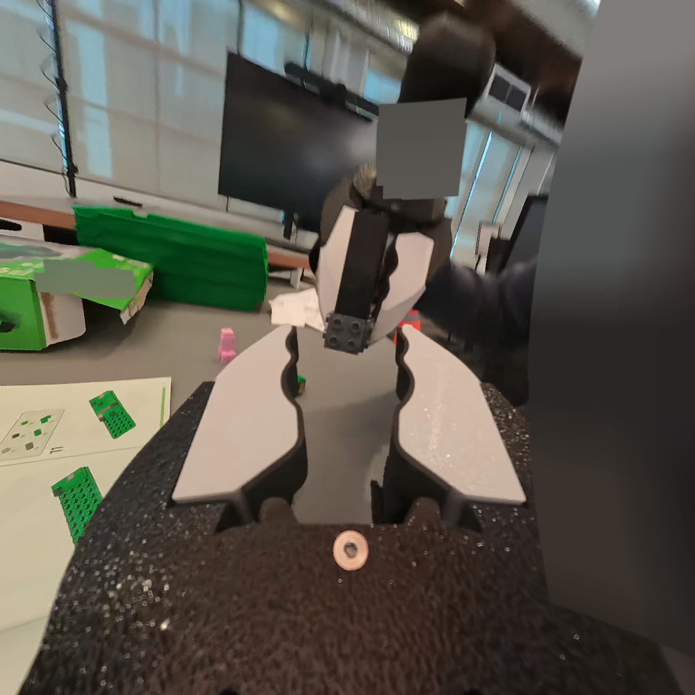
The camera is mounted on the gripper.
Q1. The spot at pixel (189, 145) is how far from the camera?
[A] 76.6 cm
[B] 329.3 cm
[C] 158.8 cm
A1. B

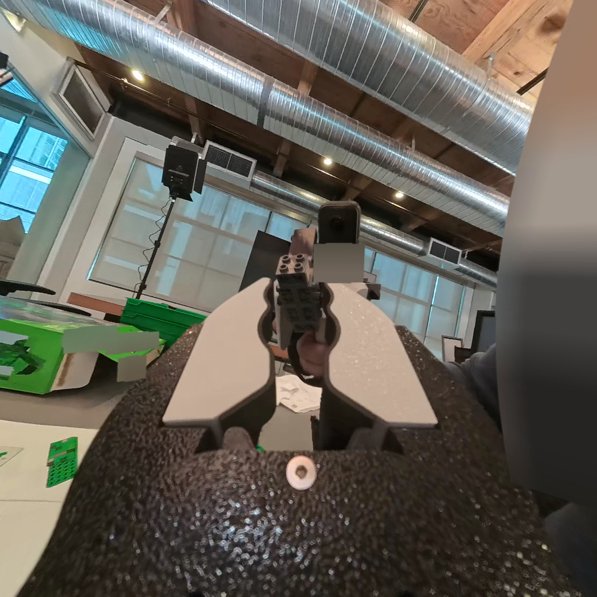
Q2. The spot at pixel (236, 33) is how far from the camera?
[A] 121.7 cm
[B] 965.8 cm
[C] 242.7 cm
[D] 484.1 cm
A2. C

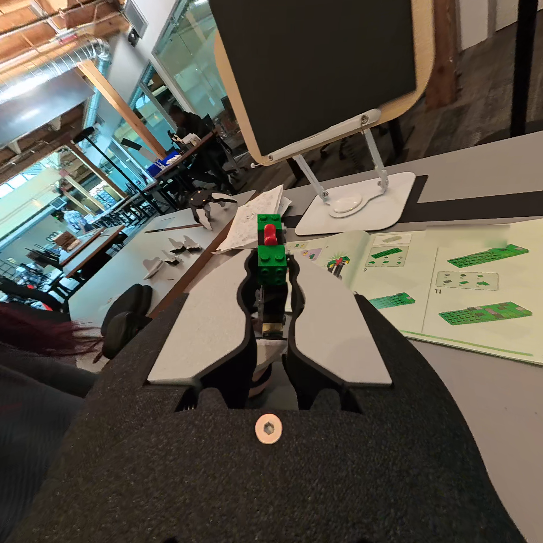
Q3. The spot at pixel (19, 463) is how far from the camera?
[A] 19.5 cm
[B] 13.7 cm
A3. A

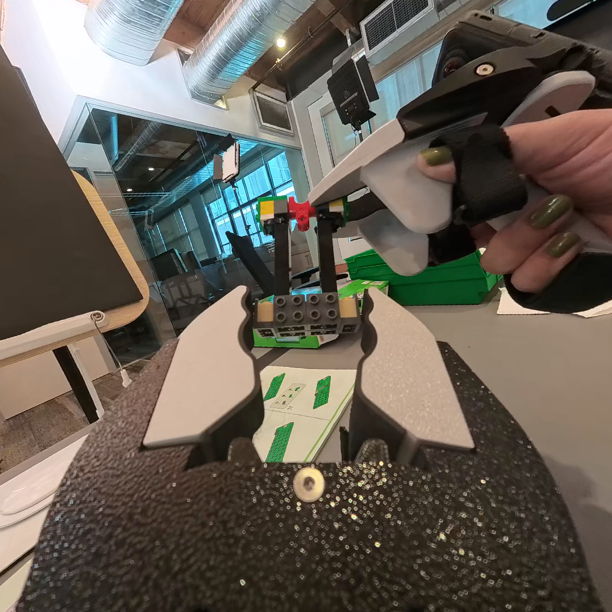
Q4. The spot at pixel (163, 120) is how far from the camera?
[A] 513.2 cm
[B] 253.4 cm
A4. B

